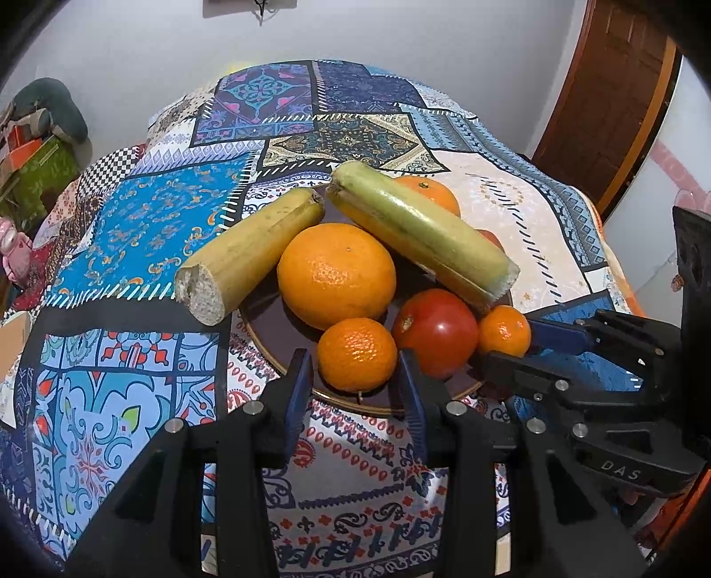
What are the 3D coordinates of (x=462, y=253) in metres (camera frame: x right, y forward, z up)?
(0.052, 0.129, 0.017)

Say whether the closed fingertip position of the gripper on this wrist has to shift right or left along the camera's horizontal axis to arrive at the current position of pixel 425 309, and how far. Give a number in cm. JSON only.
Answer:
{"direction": "right", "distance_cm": 3.3}

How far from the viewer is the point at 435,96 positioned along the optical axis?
46.9cm

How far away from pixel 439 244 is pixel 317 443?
0.375 feet

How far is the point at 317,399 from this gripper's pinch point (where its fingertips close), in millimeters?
31

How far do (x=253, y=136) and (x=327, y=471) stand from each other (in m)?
0.423

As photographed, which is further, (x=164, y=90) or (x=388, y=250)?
(x=164, y=90)

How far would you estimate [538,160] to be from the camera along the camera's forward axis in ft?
5.396

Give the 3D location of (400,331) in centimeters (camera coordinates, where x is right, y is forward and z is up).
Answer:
(2.1, 13.4, -2.2)

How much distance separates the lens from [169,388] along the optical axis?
118 mm

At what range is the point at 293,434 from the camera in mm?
76

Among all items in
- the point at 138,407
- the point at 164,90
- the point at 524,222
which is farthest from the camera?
the point at 164,90

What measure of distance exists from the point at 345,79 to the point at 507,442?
0.609 meters

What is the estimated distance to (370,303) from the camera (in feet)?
0.440

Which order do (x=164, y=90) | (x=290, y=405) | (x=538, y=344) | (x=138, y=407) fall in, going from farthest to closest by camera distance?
(x=164, y=90) > (x=538, y=344) > (x=138, y=407) > (x=290, y=405)

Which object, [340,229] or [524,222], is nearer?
[340,229]

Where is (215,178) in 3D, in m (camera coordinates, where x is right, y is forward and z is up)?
(-0.170, 0.278, 0.130)

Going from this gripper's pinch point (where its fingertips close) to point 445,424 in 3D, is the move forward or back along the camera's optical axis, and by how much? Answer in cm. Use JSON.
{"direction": "back", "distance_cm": 5.9}

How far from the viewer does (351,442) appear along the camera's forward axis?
0.384 ft

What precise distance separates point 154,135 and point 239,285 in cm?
58.5

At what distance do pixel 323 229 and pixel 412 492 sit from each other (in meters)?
0.144

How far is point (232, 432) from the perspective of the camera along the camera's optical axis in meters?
0.062

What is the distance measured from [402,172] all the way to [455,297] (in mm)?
231

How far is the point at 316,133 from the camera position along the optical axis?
1.168ft

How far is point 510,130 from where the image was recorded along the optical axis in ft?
5.156

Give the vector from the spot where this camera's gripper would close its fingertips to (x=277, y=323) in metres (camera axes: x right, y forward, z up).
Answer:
(-0.044, 0.016, 0.015)

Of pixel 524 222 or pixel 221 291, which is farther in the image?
pixel 524 222
